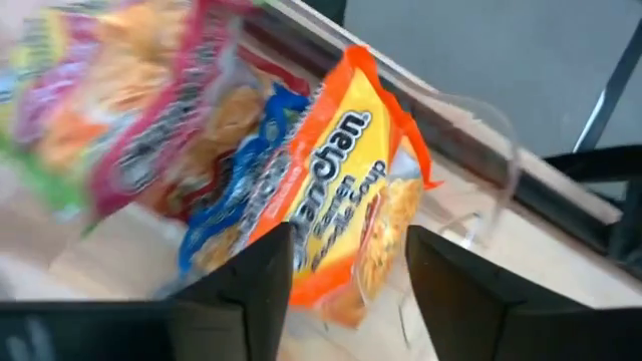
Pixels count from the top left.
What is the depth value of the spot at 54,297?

22.2 centimeters, roughly.

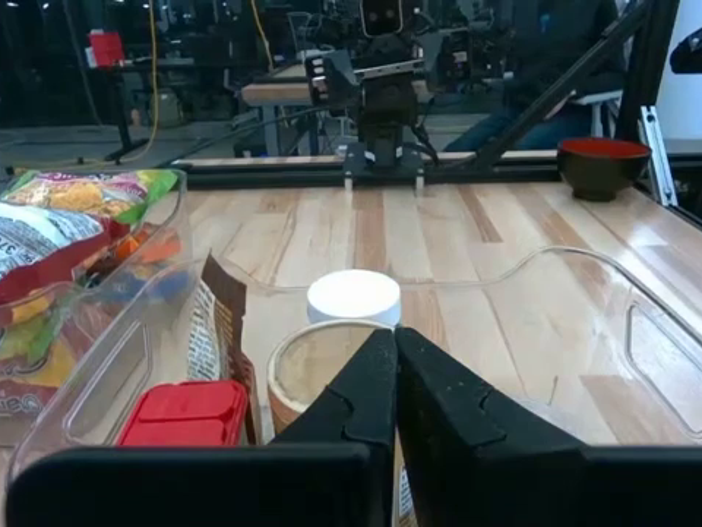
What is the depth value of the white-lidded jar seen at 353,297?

22.9 centimeters, roughly.

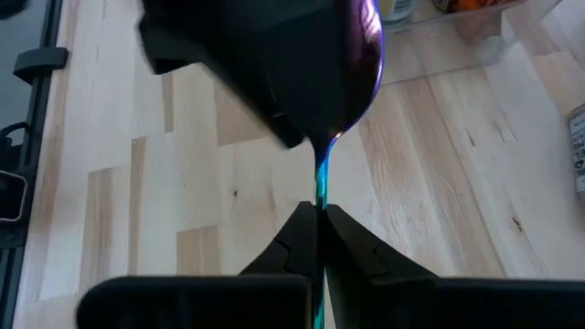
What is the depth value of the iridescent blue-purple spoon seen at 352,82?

9.6 centimeters, roughly.

